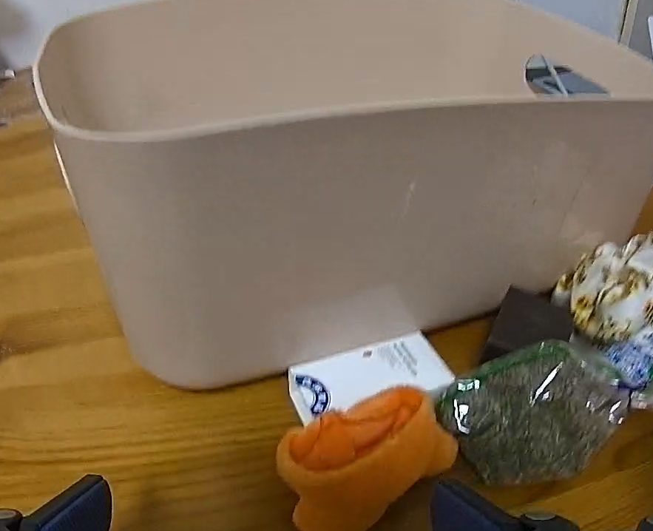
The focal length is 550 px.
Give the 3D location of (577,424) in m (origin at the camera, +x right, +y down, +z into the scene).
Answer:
(0.089, 0.052, 0.173)

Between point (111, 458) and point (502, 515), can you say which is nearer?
point (502, 515)

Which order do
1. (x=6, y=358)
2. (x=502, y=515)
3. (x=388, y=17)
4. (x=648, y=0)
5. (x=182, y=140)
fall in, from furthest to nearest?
(x=648, y=0) > (x=388, y=17) > (x=6, y=358) > (x=182, y=140) > (x=502, y=515)

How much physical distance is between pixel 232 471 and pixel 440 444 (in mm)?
75

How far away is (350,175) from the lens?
0.16 metres

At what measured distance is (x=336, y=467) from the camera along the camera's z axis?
16.2 centimetres

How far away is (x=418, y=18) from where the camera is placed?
1.165 feet

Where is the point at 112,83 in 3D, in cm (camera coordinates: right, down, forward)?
(-12.1, -11.0, 29.2)

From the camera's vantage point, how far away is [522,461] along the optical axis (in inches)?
7.06

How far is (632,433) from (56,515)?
0.22m

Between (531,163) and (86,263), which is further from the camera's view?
(86,263)

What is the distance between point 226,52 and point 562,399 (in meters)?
0.27

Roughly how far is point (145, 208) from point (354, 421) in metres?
0.10

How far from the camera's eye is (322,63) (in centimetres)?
34.8

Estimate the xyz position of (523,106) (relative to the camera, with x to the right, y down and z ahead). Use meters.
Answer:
(0.064, -0.053, 0.167)

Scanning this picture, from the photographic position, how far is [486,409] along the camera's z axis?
0.18m

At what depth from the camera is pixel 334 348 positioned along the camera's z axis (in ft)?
0.70

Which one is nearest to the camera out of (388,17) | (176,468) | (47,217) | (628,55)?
(176,468)

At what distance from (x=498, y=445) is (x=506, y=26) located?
29.3cm

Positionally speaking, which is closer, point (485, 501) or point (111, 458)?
point (485, 501)

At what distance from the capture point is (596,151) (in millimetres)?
202

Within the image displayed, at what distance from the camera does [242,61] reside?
1.066ft

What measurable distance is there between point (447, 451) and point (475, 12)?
1.007 ft
